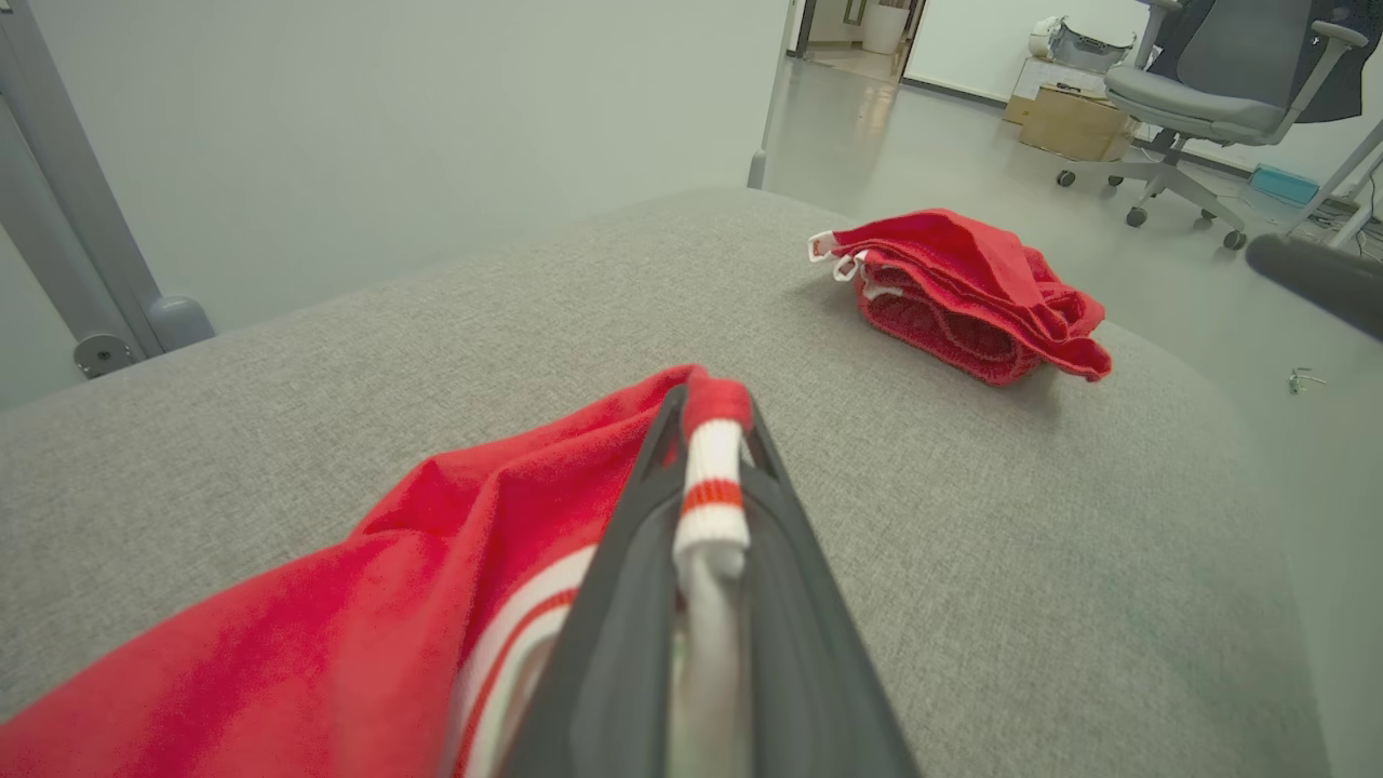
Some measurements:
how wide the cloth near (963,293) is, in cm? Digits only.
7.3

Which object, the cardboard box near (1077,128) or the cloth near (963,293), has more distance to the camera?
cardboard box

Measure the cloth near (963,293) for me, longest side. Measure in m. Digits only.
0.146

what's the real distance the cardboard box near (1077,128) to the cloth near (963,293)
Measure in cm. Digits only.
323.1

